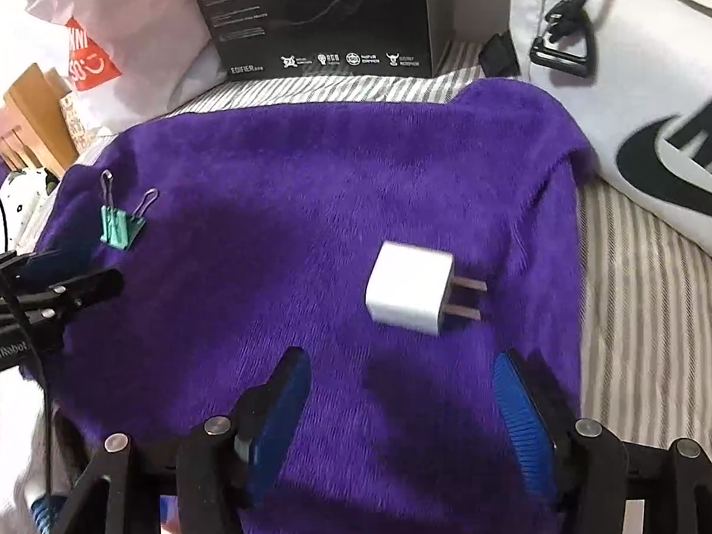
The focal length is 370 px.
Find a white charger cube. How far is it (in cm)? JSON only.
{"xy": [411, 284], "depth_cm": 13.5}
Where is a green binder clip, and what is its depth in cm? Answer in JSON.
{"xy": [121, 228], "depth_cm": 19.4}
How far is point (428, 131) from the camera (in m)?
0.186
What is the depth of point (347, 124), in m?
0.196
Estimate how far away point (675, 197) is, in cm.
14.2
